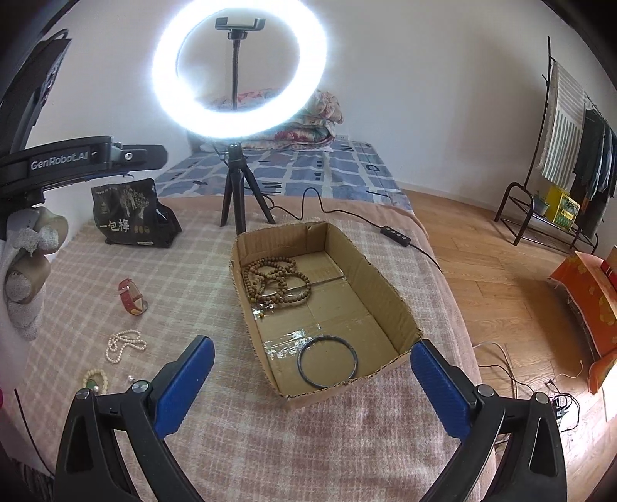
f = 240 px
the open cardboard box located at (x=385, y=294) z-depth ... 29.8 cm
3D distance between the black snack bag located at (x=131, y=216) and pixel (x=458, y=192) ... 204.4 cm
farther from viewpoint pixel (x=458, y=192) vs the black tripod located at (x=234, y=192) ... pixel (x=458, y=192)
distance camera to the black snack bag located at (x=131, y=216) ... 39.8 cm
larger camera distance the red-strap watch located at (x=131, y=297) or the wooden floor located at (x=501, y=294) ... the wooden floor
